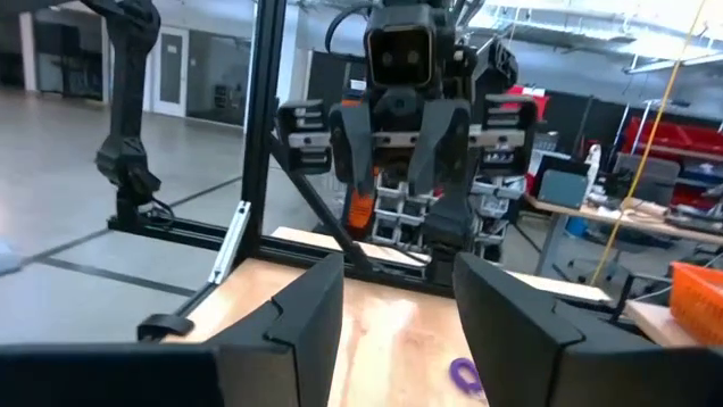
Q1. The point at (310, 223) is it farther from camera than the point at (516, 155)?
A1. Yes.

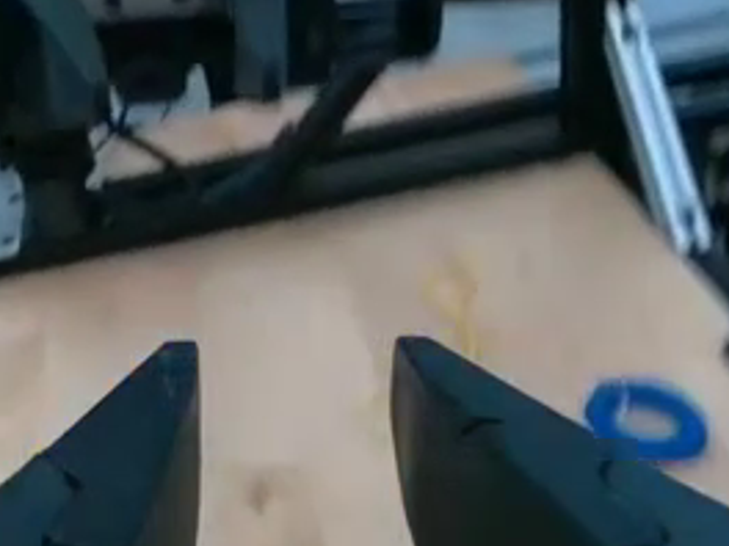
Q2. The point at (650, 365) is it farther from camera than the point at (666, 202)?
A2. No.

